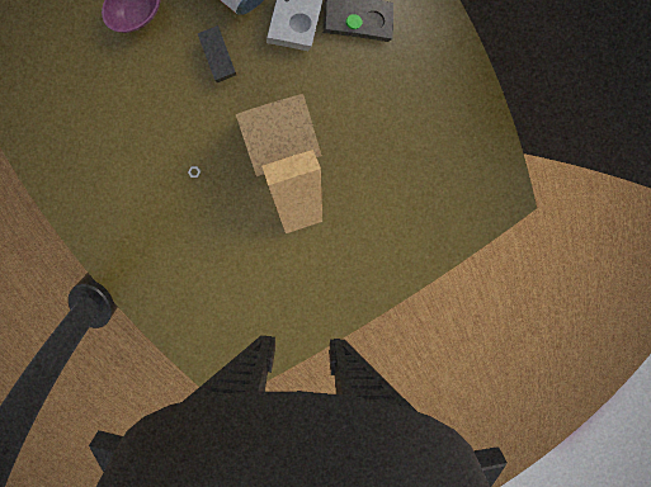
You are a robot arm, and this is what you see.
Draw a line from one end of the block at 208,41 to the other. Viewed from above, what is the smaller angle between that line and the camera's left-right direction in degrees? 72 deg
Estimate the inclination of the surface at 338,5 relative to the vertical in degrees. 90 deg
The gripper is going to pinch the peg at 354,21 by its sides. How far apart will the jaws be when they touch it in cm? 2 cm
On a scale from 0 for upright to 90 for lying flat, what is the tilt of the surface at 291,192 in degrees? 39 deg
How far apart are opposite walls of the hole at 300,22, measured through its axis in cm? 3 cm
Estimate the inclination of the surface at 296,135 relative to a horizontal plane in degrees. 0 deg
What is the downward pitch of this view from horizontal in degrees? 67 deg
